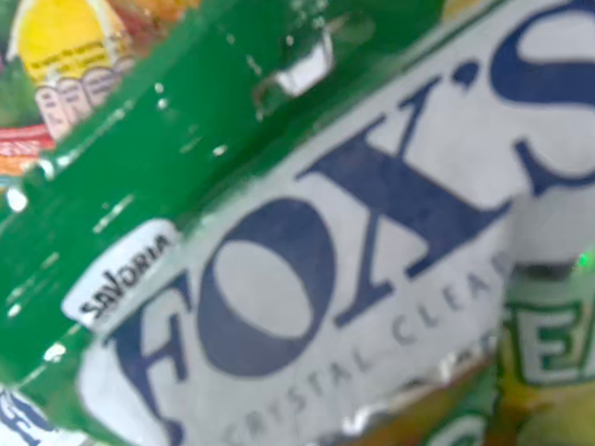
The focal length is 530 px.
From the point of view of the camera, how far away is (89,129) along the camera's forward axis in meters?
0.074

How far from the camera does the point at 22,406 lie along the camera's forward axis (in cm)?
17.5

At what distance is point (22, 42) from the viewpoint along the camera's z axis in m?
0.128

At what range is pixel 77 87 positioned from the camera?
12.5cm
